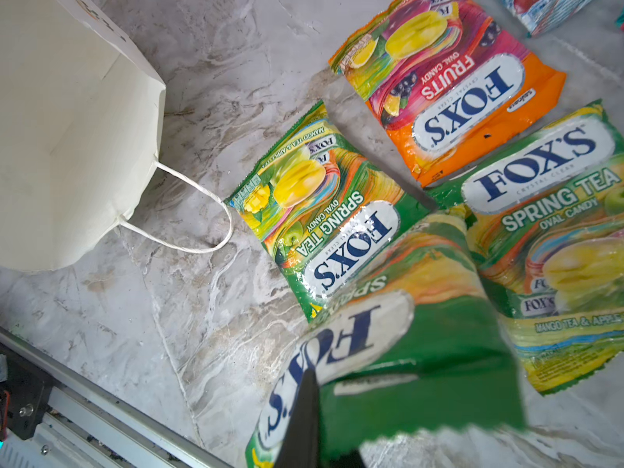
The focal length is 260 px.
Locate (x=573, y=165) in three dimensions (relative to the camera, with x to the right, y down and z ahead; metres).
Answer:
(0.179, -0.044, 0.174)

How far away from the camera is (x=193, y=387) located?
0.915 ft

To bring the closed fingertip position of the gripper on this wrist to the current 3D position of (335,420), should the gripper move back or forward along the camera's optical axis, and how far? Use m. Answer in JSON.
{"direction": "back", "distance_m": 0.027}

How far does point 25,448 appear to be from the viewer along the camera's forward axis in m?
0.333

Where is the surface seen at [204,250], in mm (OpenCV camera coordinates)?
(-116, 17, 288)

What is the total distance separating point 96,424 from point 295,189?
1.125ft

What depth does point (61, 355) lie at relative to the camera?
34.3 cm

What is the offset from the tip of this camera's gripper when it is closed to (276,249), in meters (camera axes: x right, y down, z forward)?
(-0.033, -0.037, 0.144)

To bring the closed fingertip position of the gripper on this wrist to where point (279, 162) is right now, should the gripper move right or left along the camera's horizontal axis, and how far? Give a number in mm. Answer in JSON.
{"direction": "left", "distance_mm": 32}

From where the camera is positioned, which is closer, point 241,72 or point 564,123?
point 564,123

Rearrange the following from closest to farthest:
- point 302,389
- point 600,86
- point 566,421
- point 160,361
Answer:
point 302,389, point 566,421, point 600,86, point 160,361

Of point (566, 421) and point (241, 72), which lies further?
point (241, 72)

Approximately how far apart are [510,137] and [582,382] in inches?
7.04

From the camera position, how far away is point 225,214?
0.298 m

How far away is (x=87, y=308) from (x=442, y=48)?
1.561ft

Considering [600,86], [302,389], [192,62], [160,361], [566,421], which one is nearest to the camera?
[302,389]

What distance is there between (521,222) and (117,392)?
0.430m

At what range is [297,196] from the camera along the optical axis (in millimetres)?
236

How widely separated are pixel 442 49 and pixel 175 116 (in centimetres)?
31.5

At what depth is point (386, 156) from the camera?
25.1 centimetres

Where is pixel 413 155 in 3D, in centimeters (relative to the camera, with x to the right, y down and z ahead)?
(8.7, -6.3, 22.2)

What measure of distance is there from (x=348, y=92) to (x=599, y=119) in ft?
0.656

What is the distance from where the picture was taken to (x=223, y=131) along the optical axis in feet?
1.039

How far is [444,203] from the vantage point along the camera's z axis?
0.674 ft

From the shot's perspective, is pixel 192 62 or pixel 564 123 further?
pixel 192 62

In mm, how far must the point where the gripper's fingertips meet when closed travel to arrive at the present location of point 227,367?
210

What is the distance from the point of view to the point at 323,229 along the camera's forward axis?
0.231 metres
